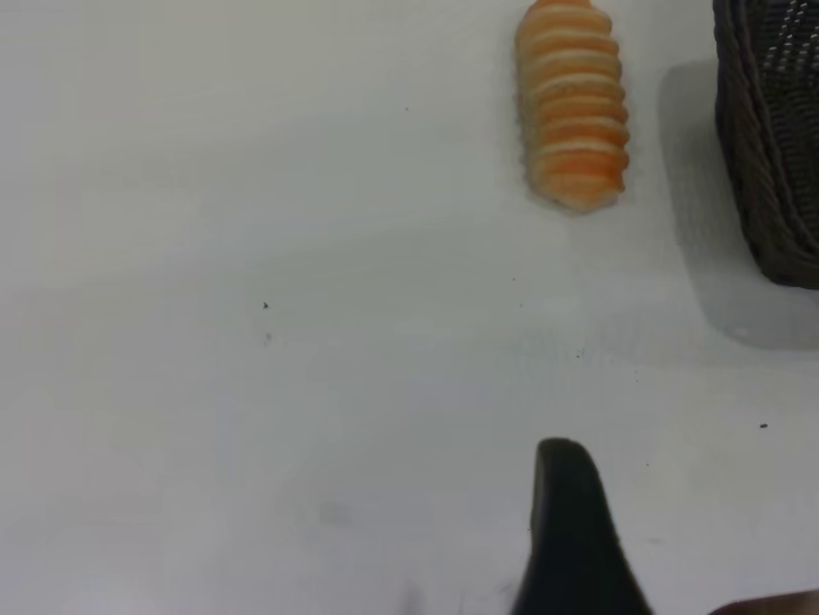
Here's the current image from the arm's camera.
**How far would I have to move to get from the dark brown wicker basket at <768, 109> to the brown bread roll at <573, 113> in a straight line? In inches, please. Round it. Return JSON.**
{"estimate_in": 4}

